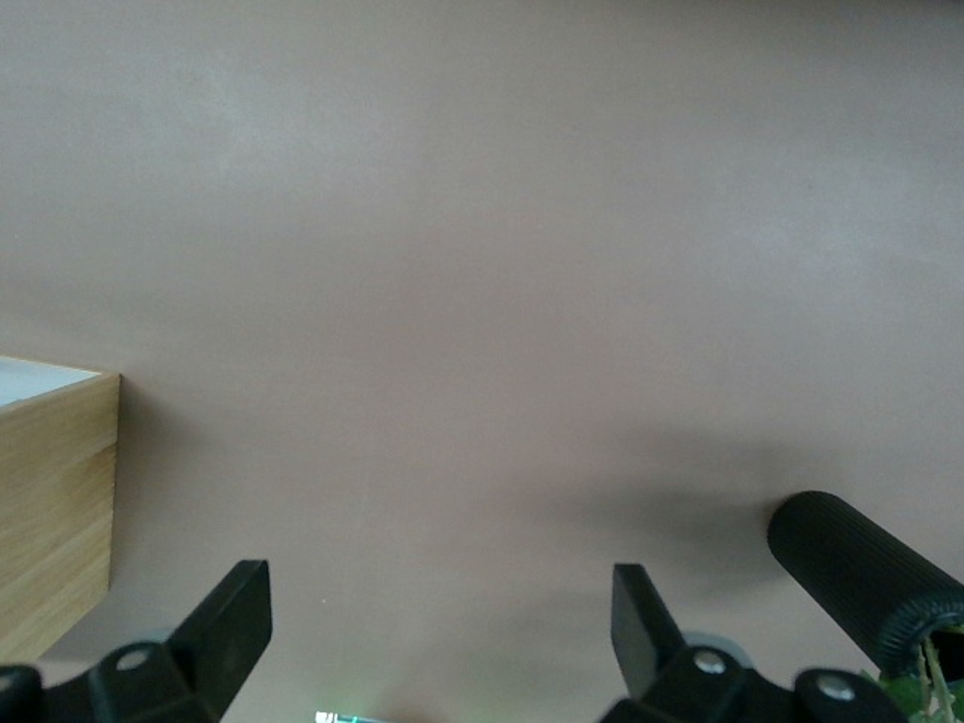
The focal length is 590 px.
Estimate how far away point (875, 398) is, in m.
0.60
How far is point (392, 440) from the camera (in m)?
0.61
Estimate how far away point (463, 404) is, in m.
0.60
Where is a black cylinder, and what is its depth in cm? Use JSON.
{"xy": [889, 598], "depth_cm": 44.2}
